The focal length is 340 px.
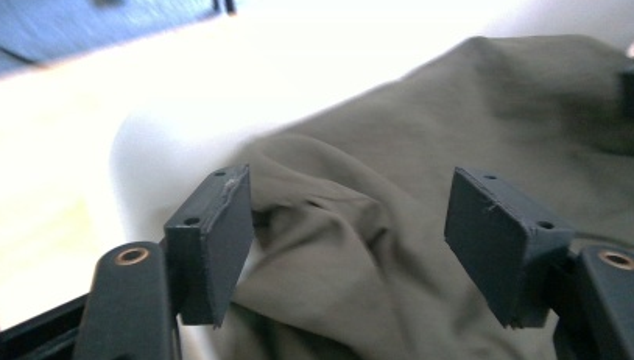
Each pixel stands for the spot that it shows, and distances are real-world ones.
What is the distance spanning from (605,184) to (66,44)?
1406 millimetres

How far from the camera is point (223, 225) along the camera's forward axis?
75 mm

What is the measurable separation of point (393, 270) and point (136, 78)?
0.209 metres

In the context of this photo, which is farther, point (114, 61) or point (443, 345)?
point (114, 61)

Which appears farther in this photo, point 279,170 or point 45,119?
point 45,119

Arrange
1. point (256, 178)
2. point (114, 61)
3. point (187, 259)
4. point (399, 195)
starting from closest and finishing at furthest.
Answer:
point (187, 259) < point (256, 178) < point (399, 195) < point (114, 61)

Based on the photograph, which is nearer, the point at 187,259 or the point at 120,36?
the point at 187,259

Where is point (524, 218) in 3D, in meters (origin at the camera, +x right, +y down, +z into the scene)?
(0.045, 0.008, 0.072)

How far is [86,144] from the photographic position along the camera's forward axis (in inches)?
8.07

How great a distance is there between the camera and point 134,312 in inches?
1.99

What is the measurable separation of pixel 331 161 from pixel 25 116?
203 millimetres

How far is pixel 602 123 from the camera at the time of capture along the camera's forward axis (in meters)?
0.181

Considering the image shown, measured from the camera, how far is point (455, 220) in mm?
99

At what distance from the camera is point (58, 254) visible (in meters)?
0.174

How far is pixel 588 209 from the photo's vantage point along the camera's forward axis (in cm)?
16.9

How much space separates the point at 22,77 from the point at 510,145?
315 millimetres

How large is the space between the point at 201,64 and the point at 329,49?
0.093 meters

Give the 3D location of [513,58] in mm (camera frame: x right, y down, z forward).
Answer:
(114, -71, 194)

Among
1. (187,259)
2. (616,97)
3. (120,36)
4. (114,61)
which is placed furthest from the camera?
(120,36)

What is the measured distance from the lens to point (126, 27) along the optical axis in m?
1.143

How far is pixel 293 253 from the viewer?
10.3 centimetres

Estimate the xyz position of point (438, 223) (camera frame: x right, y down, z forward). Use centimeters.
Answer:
(5.3, 1.9, 14.8)

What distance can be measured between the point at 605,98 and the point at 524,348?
0.142 metres
